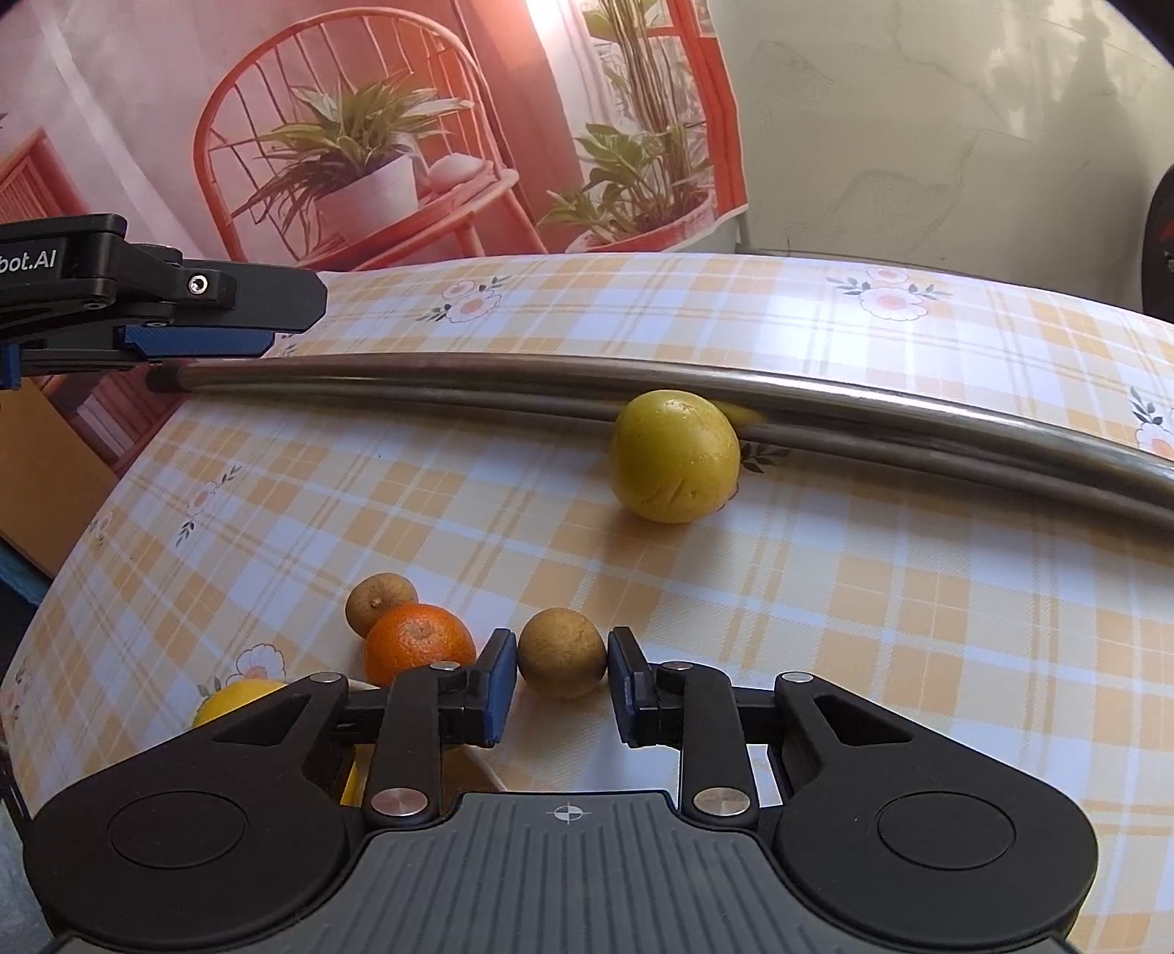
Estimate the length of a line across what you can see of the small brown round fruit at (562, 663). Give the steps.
Physical size ~ 2.4 cm
Edges: (562, 607), (562, 698)
Apparent size = 698 - 607 = 91 px
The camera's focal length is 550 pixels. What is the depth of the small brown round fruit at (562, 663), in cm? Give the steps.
Depth = focal length * physical size / apparent size = 550 * 2.4 / 91 = 14.5 cm
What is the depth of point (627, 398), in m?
0.217
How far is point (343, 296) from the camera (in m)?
0.460
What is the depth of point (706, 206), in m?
0.898
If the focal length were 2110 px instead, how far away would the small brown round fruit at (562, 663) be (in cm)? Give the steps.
Depth = focal length * physical size / apparent size = 2110 * 2.4 / 91 = 55.6 cm
